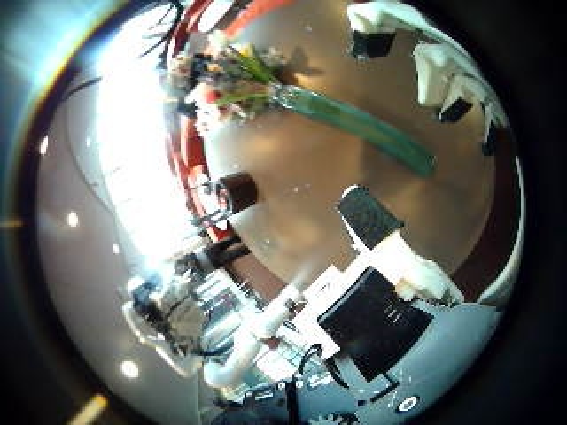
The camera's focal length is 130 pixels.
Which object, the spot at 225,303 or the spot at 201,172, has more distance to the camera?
the spot at 225,303

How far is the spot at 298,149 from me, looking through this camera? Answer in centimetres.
25 cm

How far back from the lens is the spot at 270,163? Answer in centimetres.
32 cm

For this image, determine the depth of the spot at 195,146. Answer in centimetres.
128 cm

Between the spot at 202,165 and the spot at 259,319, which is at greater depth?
the spot at 202,165

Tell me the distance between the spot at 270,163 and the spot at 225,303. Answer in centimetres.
522 cm

